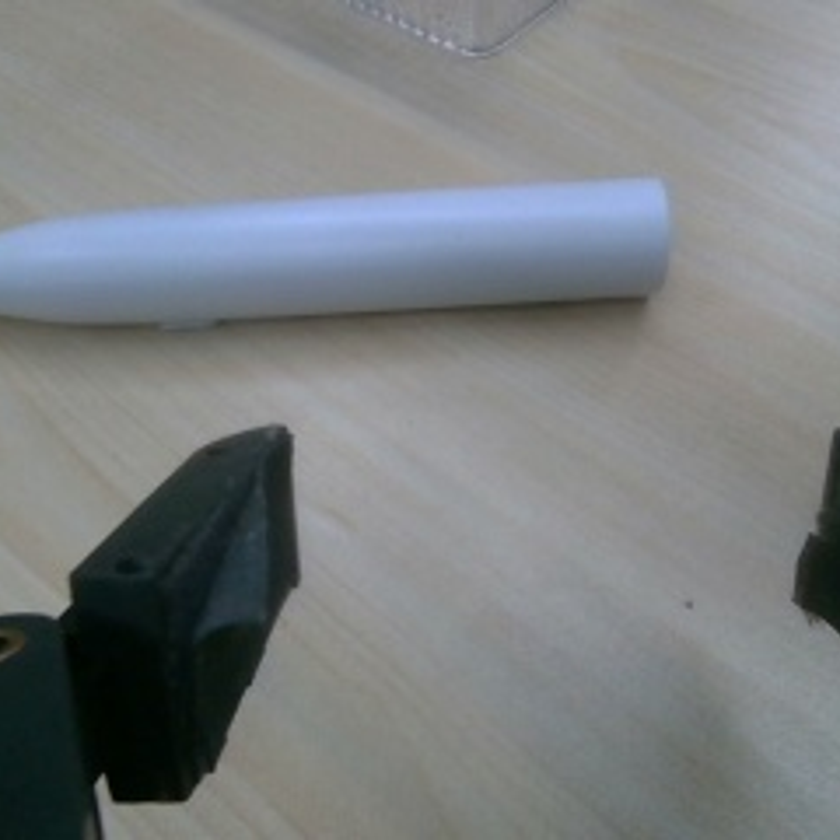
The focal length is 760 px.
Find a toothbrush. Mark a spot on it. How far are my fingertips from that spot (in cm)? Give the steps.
Where the fingertips would meet: at (545, 464), depth ≈ 11.2 cm
Toothbrush: at (173, 267), depth ≈ 15.6 cm
Ahead = object depth - fingertip depth = 15.6 - 11.2 = 4.4 cm
Right of the fingertips ≈ -7.3 cm
Down from the fingertips ≈ -3.8 cm
Total distance = sqrt(ahead^2 + right^2 + down^2) = sqrt(4.4^2 + (-7.3)^2 + (-3.8)^2) = 9.3 cm
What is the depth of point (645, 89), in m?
0.211
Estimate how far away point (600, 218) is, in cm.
15.6
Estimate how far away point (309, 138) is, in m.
0.205
